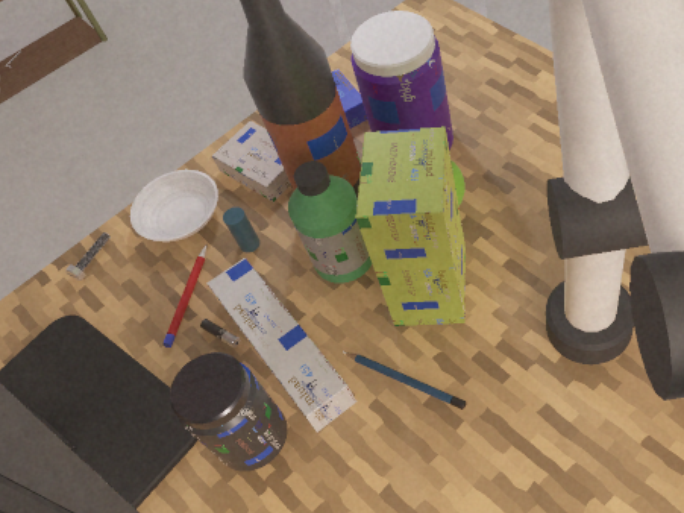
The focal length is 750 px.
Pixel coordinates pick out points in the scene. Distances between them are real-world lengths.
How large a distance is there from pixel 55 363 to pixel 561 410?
19.26 inches

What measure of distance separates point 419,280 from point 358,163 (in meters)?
0.183

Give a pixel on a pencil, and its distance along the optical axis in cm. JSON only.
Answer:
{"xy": [408, 380], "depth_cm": 67.7}

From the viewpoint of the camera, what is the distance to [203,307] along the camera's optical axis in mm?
786

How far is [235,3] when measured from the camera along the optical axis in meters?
2.414

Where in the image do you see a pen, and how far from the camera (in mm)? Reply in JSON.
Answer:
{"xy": [185, 299], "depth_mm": 787}

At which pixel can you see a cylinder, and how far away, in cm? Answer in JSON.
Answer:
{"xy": [241, 229], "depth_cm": 78.3}

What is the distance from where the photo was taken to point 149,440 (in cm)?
70.4

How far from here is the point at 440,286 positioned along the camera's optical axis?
653 millimetres

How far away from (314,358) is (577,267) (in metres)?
0.250

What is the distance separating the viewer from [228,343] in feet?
2.448

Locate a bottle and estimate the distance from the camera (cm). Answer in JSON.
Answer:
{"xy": [328, 223], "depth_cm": 68.8}

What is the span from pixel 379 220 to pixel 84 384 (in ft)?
1.166

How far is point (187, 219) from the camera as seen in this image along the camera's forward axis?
2.802ft

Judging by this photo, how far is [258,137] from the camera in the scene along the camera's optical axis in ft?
2.851

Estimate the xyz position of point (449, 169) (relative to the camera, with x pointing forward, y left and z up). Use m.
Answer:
(0.633, -0.092, 0.074)

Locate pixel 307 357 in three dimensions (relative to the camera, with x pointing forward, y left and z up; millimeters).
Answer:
(682, 30, -90)

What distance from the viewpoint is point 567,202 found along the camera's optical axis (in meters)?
0.506
